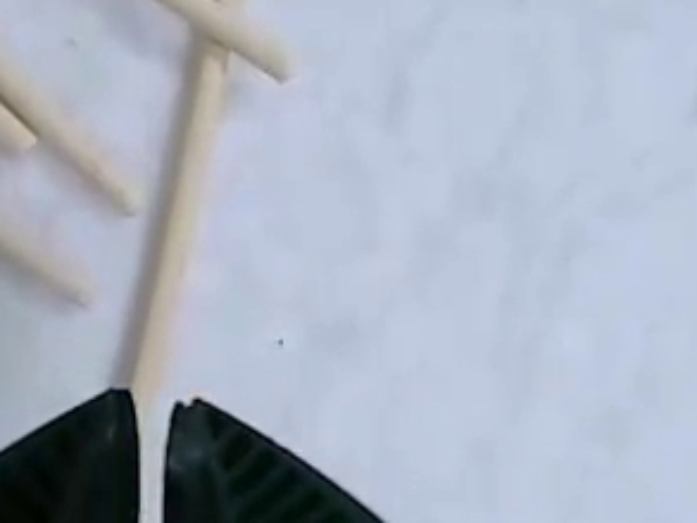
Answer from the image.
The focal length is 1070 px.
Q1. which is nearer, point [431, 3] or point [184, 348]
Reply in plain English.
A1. Point [184, 348] is in front.

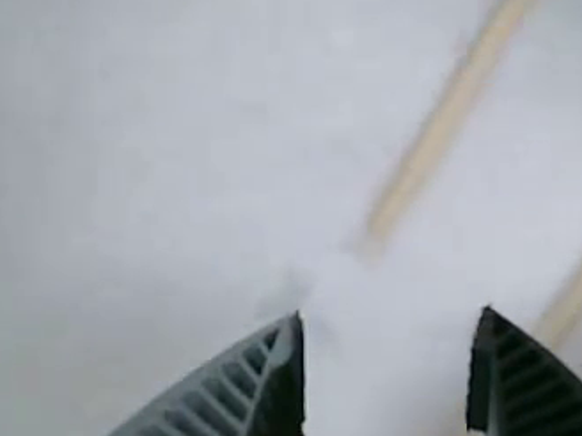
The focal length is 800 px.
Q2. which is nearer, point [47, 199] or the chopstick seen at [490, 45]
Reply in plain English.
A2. The chopstick seen at [490, 45] is in front.

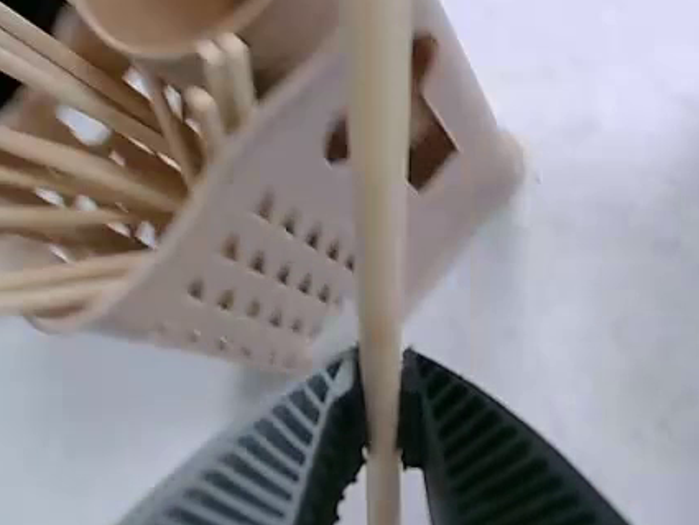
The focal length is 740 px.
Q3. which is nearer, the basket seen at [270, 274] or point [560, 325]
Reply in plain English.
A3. The basket seen at [270, 274] is in front.

